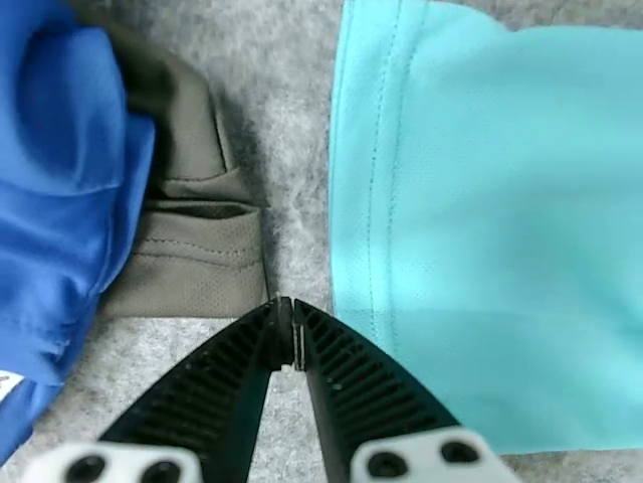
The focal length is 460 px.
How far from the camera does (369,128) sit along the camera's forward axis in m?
0.138

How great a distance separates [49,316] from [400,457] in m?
0.107

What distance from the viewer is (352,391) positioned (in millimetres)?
93

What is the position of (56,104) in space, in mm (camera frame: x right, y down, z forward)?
(-53, -27, 96)

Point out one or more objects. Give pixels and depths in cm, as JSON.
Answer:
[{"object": "dark grey cloth shirt", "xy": [191, 242], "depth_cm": 14.4}]

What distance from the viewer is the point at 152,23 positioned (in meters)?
0.129

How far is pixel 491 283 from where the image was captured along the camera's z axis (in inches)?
6.07

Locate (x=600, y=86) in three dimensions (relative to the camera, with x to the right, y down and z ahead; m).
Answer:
(0.084, -0.043, 0.132)

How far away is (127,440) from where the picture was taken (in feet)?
0.258

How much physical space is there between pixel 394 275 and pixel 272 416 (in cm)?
7.9

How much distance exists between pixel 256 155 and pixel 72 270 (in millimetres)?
62

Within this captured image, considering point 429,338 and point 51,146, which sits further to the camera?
point 429,338

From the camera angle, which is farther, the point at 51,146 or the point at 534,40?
the point at 534,40

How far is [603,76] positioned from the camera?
0.132 m

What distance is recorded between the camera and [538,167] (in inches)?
5.53

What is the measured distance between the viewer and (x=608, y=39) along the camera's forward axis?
128 mm

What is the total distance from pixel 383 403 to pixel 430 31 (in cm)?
9.9
